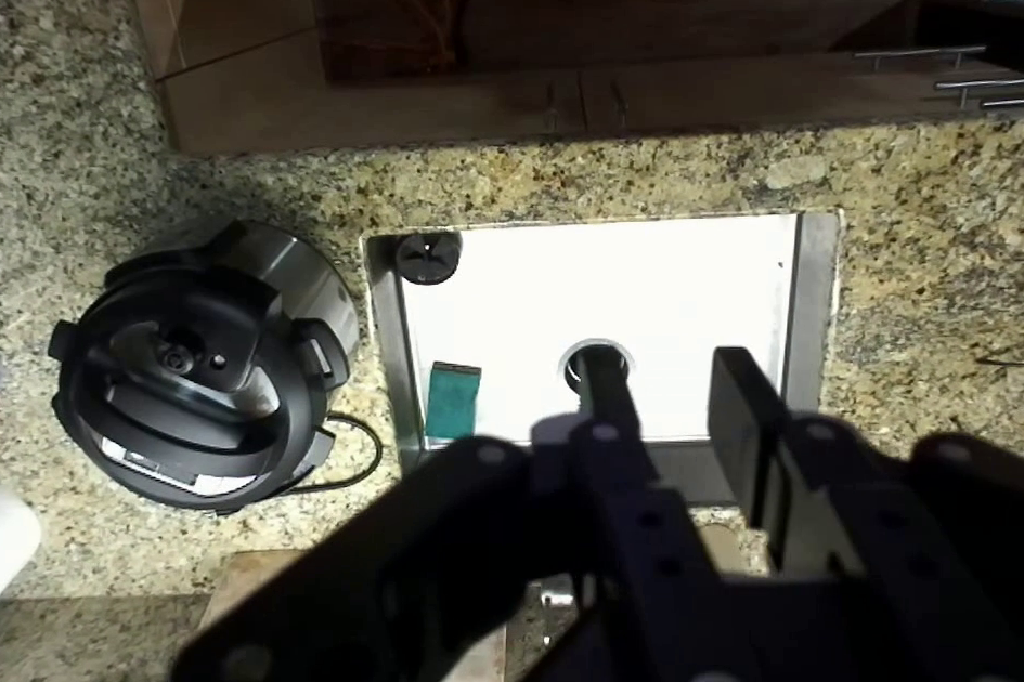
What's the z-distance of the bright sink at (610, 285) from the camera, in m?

It's 1.070 meters away.

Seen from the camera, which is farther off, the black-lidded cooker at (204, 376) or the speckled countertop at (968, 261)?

The speckled countertop, by depth.

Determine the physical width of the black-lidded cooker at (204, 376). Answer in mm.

About 275 millimeters, judging by the image.

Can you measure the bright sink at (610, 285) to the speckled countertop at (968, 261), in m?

I get 0.421 meters.

